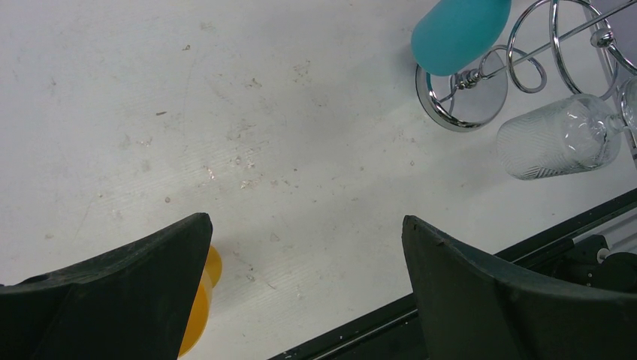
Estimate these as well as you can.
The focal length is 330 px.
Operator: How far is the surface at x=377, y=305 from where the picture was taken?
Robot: 45.4 cm
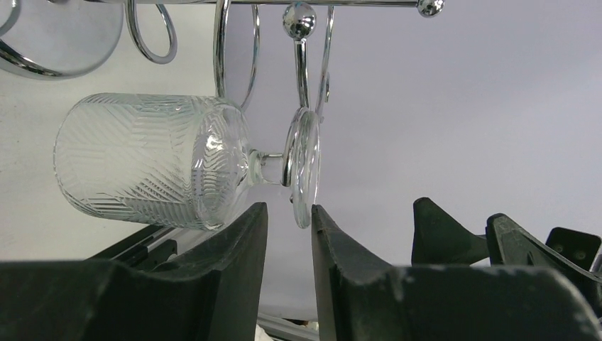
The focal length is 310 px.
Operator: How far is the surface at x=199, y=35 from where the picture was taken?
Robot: 46.1 cm
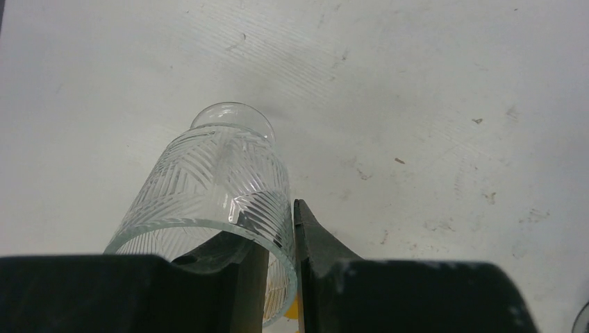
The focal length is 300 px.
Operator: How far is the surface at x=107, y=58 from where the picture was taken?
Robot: 27.3 cm
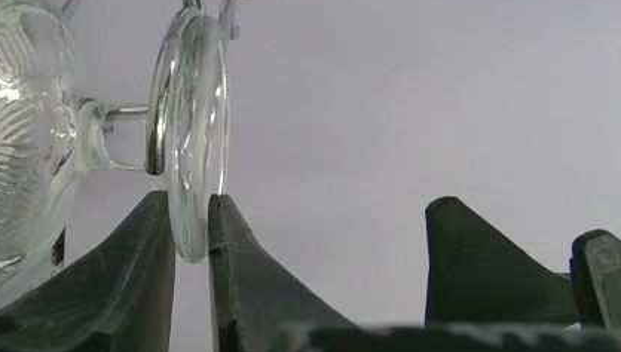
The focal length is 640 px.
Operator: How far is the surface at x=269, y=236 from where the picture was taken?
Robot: 63.8 cm
